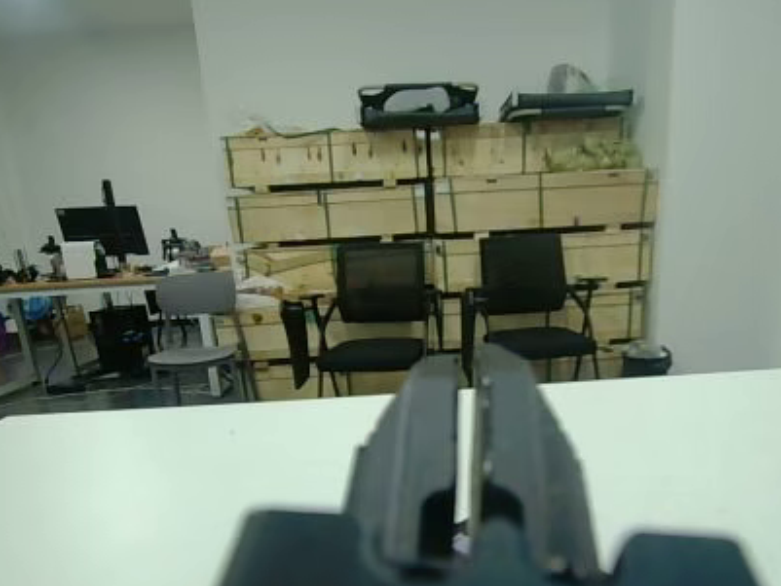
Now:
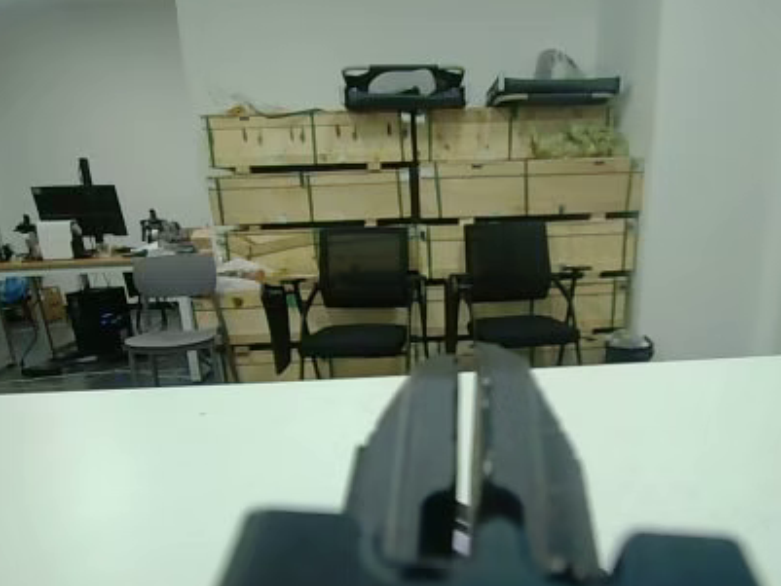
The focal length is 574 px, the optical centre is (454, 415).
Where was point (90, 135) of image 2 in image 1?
[111, 154]
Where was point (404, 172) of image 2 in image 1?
[419, 188]
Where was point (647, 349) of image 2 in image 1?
[665, 359]
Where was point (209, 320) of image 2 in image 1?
[229, 336]
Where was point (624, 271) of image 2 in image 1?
[640, 282]
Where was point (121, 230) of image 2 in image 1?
[143, 250]
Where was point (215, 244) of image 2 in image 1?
[234, 262]
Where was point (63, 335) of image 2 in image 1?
[86, 353]
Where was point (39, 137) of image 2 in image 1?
[64, 160]
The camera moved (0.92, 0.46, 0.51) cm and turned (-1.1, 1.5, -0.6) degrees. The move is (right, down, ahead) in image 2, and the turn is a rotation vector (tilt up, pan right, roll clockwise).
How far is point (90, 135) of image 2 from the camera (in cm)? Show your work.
In image 1: (111, 154)
Lens distortion: small
With the camera's turn undone = (111, 154) rotated by (1.1, -1.5, 0.6) degrees = (90, 132)
Parallax in y = 132 - 135 = -3 px, too small to triangulate
Depth: about 372.6 cm
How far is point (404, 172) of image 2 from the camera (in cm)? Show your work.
In image 1: (419, 188)
Lens distortion: small
With the camera's turn undone = (419, 188) rotated by (1.1, -1.5, 0.6) degrees = (406, 174)
Parallax in x = 406 - 404 = 2 px, too small to triangulate
Depth: about 265.2 cm
